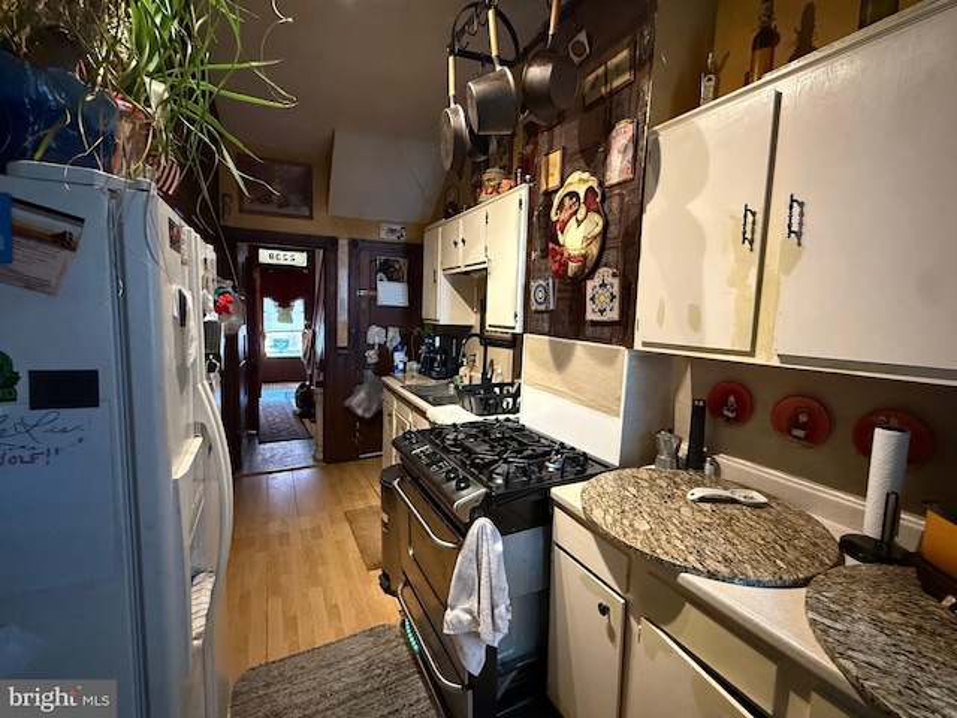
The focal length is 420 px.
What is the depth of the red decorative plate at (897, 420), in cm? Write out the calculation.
Edges: (853, 427), (933, 444)
Physical size: about 20.5 cm
Size in the image = sqrt((933 - 853)^2 + (444 - 427)^2) = 82 px
Distance from the camera = focal length * physical size / size in the image = 420 * 20.5 / 82 = 105.0 cm
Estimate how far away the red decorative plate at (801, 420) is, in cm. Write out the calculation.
Edges: (771, 420), (831, 420)
Physical size: about 18.1 cm
Size in the image = 831 - 771 = 60 px
Distance from the camera = focal length * physical size / size in the image = 420 * 18.1 / 60 = 126.7 cm
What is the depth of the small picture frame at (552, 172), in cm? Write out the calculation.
Edges: (552, 149), (551, 191)
Physical size: about 19.2 cm
Size in the image = sqrt((552 - 551)^2 + (191 - 149)^2) = 42 px
Distance from the camera = focal length * physical size / size in the image = 420 * 19.2 / 42 = 192.0 cm
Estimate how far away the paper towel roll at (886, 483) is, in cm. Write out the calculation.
Edges: (893, 426), (879, 539)
Physical size: about 26.3 cm
Size in the image = sqrt((893 - 879)^2 + (539 - 426)^2) = 114 px
Distance from the camera = focal length * physical size / size in the image = 420 * 26.3 / 114 = 96.9 cm
